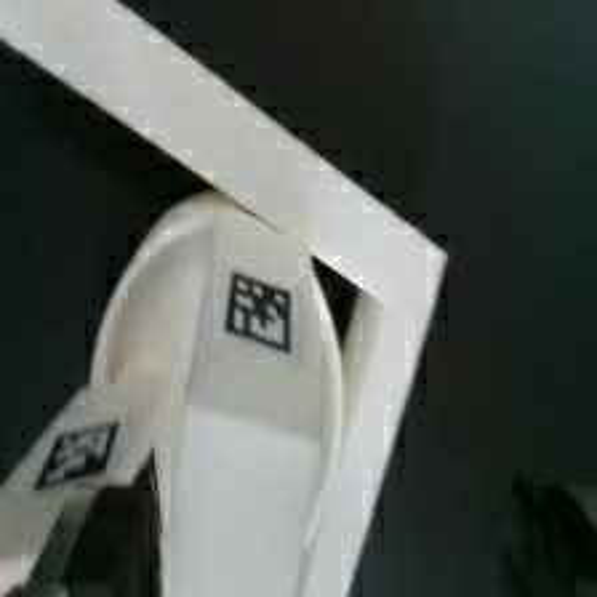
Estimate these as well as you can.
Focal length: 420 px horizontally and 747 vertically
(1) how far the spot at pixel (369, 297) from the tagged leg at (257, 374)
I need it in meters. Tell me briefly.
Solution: The distance is about 0.089 metres.
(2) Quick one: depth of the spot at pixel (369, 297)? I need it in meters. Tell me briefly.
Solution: Somewhere near 0.192 metres.
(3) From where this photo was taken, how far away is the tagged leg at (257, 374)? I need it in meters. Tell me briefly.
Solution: Maybe 0.114 metres.
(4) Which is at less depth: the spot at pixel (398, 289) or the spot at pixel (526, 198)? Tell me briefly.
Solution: The nearer one is the spot at pixel (398, 289).
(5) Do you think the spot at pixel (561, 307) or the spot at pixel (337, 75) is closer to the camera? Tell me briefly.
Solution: The spot at pixel (337, 75), I think.
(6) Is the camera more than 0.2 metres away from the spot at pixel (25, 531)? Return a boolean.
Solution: false
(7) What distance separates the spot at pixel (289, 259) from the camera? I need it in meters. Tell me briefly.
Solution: Somewhere near 0.152 metres.
